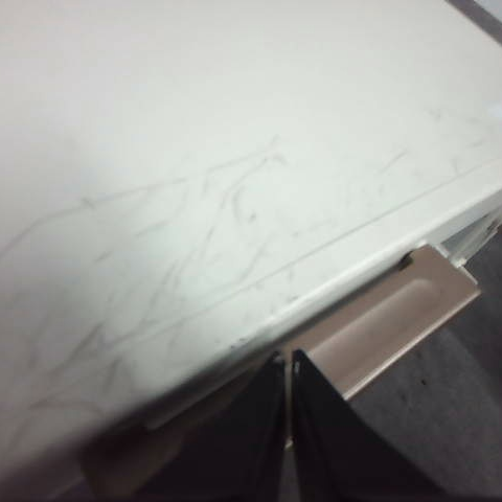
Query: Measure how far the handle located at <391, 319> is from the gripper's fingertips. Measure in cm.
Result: 4
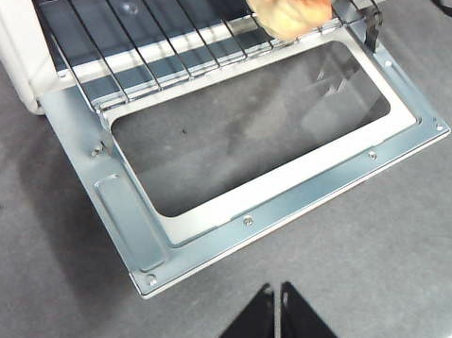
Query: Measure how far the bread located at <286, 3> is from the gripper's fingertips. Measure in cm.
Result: 22
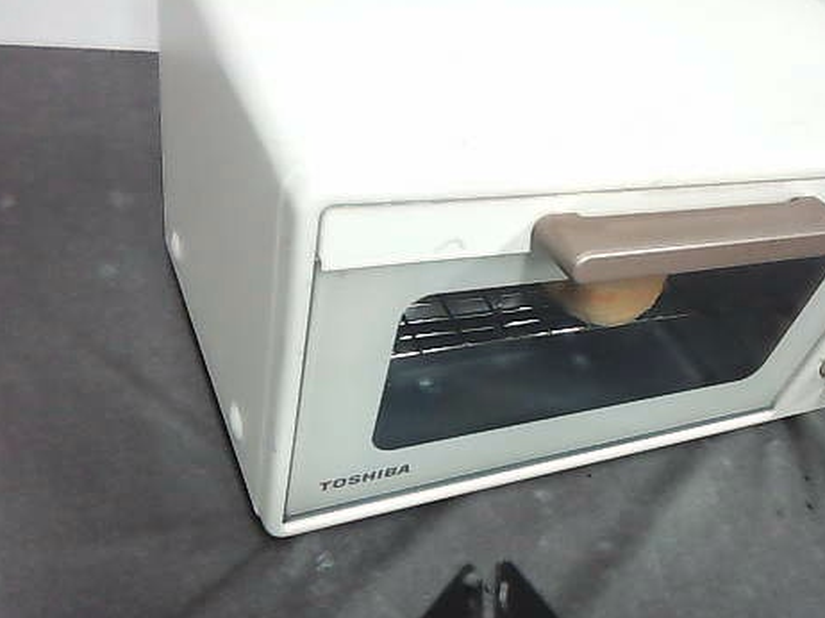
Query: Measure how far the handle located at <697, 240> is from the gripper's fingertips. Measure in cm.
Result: 19
